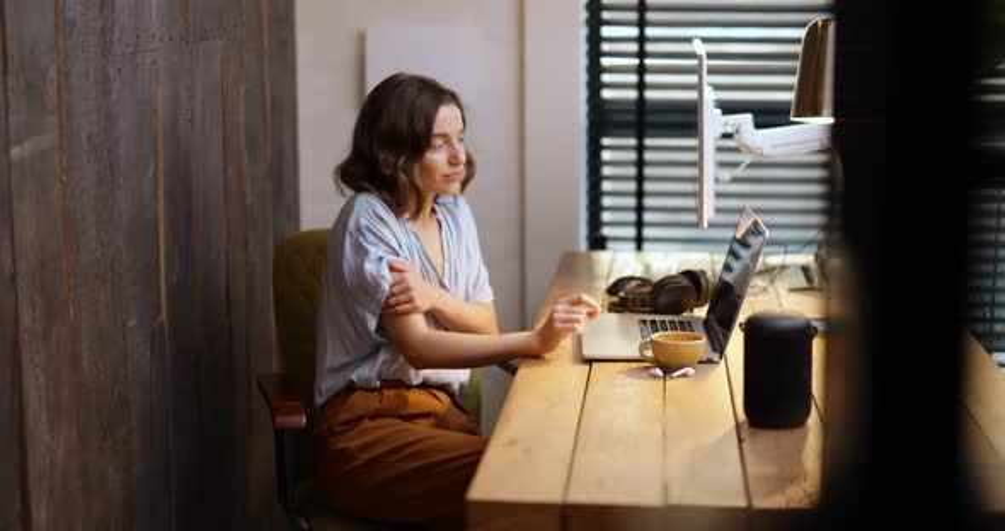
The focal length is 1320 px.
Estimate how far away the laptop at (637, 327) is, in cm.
233.0
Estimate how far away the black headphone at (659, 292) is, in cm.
257.6
